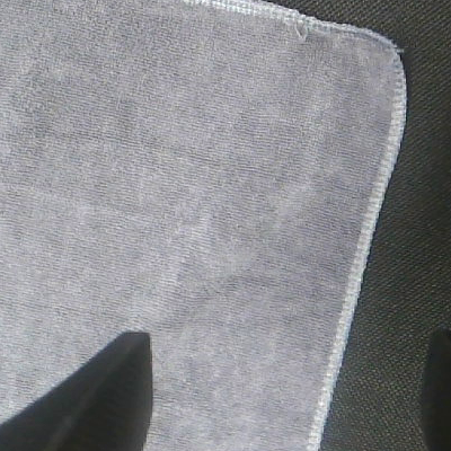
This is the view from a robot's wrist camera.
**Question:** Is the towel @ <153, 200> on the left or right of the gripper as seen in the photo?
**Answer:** left

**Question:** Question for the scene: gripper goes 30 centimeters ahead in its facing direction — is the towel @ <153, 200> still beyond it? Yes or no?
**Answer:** no

